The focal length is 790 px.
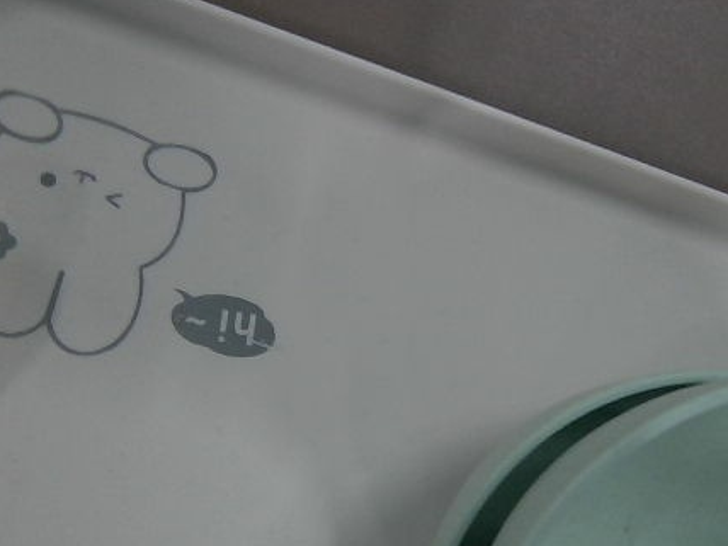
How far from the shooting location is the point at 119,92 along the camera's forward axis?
219 mm

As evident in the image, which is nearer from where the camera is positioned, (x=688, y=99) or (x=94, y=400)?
(x=94, y=400)

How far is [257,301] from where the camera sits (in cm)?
22.3

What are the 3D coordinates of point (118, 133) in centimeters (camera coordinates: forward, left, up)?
(21.9, 6.6, 3.8)

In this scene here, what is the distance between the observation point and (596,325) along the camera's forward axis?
9.31 inches

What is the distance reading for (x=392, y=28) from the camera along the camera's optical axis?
230 millimetres

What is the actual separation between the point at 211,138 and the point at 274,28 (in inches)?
1.36

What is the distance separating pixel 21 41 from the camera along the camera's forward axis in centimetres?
21.6

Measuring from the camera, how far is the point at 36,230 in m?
0.216

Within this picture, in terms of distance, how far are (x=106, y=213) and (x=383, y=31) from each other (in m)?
0.093

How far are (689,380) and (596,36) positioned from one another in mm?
108

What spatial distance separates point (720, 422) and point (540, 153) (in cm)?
9.2

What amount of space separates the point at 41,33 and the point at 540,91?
0.140 m

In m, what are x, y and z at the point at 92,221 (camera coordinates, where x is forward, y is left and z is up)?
(0.218, 0.073, 0.014)

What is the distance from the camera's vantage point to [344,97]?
0.742 feet

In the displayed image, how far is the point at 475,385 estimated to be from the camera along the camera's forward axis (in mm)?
232

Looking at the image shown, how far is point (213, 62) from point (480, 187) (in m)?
0.083

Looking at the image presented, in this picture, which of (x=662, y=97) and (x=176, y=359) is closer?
(x=176, y=359)

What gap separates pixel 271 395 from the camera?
224mm

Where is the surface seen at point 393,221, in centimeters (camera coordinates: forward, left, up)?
(22.9, -0.9, 1.5)
